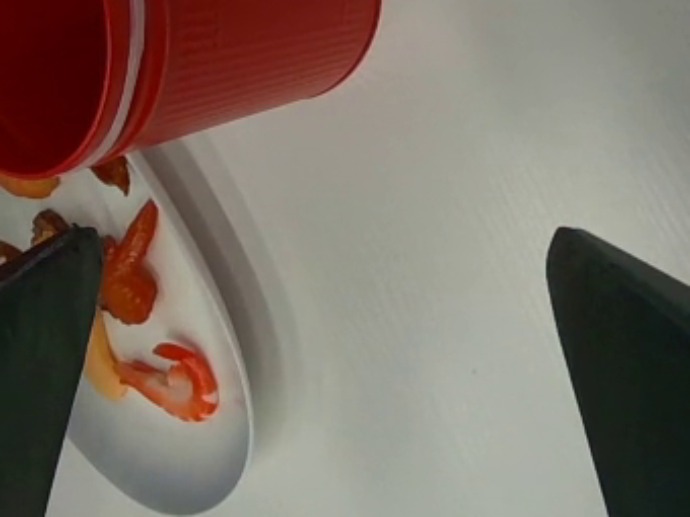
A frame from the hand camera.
- Seen from the wrist camera, if the arm fetches the red cup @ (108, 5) and brings it back to the gripper's starting point, is the trip back a move to the left?
- No
- If this photo were printed as a transparency, would the red cup appear on the right or left when viewed face-down?
- Right
